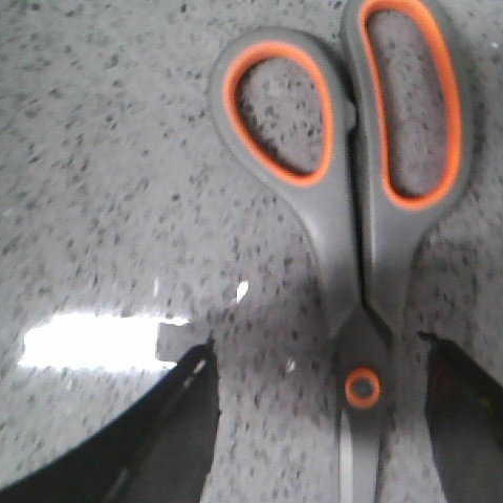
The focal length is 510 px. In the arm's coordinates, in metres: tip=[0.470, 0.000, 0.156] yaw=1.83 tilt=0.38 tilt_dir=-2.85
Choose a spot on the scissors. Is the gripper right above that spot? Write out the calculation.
Scissors: at (367, 227)
Going straight down, the gripper lands at: (327, 345)
Gap right in the image ≈ 0.014 m
Gap up in the image ≈ 0.037 m
Image right, in the arm's axes = (cos(yaw), sin(yaw)) = (cos(1.83), sin(1.83)) = (-0.256, 0.967)
Image up, in the arm's axes = (-sin(yaw), cos(yaw)) = (-0.967, -0.256)
Move = gap right * image right + gap up * image up = 0.014 * (-0.256, 0.967) + 0.037 * (-0.967, -0.256) = (-0.039, 0.004) m
New position = tip + move = (0.470, 0.000) + (-0.039, 0.004) = (0.431, 0.004) m
Length of the move = sqrt((-0.039)^2 + 0.004^2) = 0.039 m
Lined up (within 0.02 m)? 0.039 >= 0.02, so no
